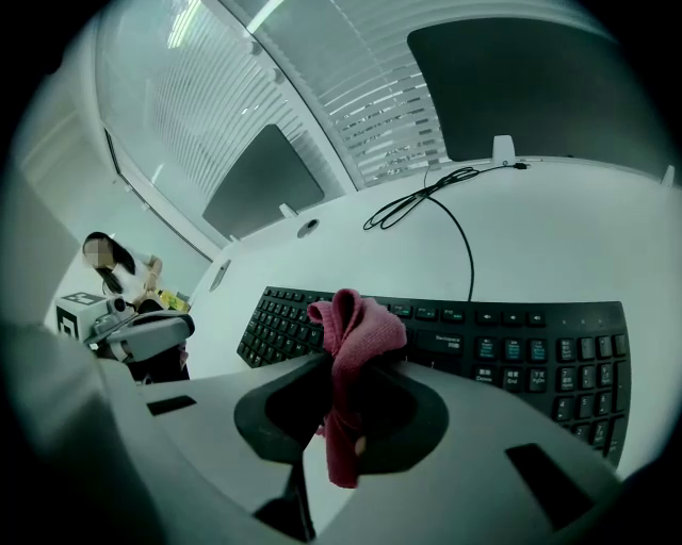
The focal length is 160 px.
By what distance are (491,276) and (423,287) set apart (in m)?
0.069

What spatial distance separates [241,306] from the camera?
1.120ft

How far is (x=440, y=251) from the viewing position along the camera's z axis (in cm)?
16.8

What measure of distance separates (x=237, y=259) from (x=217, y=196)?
0.913 feet

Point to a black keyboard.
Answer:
(522,357)

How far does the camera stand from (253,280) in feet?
1.264

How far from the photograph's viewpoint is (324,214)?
39.8 cm

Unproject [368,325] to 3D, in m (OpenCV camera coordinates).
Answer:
(0.015, 0.032, 0.096)

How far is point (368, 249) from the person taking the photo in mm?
233

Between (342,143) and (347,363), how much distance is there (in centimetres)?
41.5

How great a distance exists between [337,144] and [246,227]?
1.864 feet

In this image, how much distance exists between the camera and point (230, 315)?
34.6 centimetres

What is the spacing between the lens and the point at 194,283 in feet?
4.964

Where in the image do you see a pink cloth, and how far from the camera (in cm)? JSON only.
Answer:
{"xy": [352, 335], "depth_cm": 9.6}

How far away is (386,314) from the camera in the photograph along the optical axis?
9.9 cm

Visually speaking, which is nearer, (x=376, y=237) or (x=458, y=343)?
(x=458, y=343)

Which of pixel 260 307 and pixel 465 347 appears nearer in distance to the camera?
pixel 465 347

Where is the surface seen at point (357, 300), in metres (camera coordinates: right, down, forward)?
(0.009, 0.018, 0.108)

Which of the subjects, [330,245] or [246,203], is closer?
[330,245]
